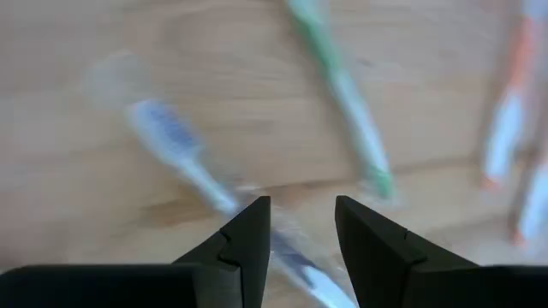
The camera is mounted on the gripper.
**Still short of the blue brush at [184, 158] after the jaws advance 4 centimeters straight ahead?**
Nope.

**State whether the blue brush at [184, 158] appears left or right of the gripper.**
Left.

